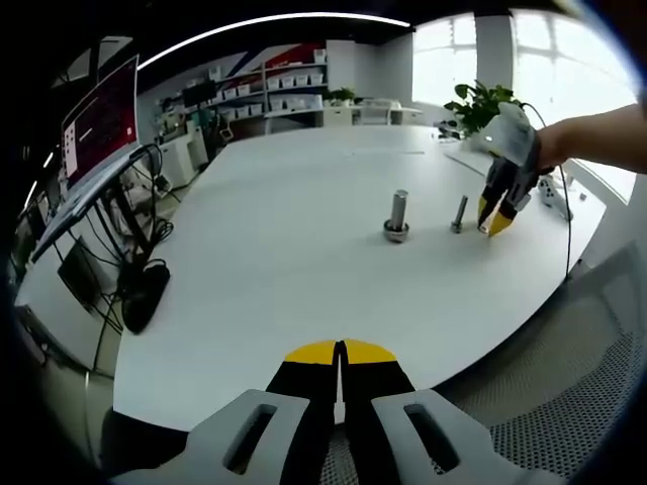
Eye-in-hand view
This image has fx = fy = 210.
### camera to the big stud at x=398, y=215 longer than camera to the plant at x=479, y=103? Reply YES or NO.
NO

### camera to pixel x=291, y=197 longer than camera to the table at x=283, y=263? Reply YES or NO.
YES

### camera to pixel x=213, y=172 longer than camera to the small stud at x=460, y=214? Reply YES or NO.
YES

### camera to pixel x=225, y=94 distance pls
Estimated at 357.3 cm.

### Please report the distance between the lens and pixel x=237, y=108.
Around 377.0 cm.

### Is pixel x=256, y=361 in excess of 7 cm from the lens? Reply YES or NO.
YES

